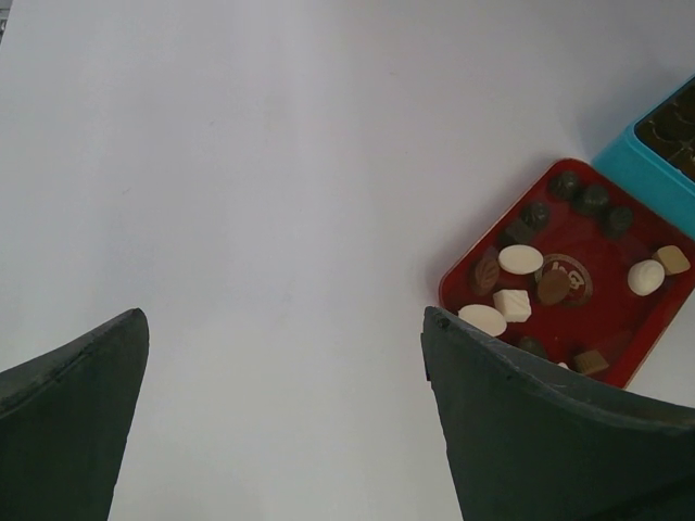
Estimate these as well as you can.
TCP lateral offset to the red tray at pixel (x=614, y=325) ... right: 30 centimetres
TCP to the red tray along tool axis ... 14 centimetres
